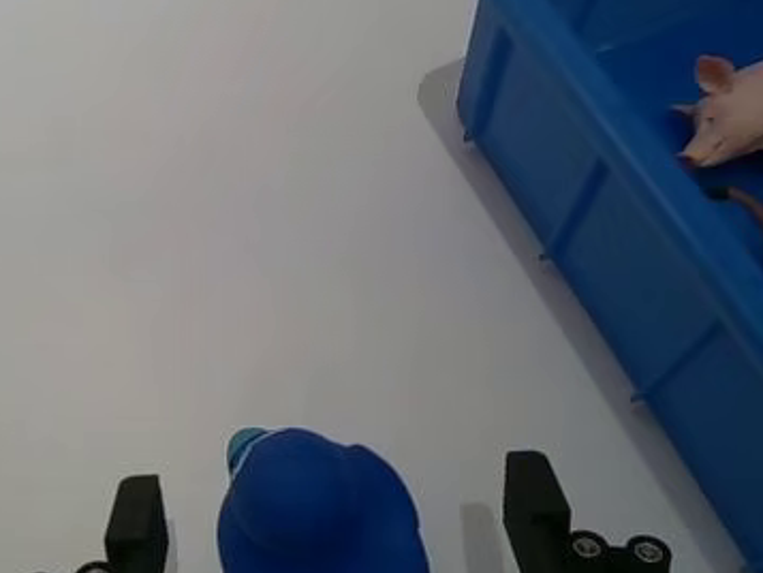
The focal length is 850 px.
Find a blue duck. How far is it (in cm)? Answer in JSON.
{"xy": [321, 544], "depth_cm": 16.2}
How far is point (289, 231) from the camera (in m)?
0.248
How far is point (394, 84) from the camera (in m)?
0.279
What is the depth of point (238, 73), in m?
0.277
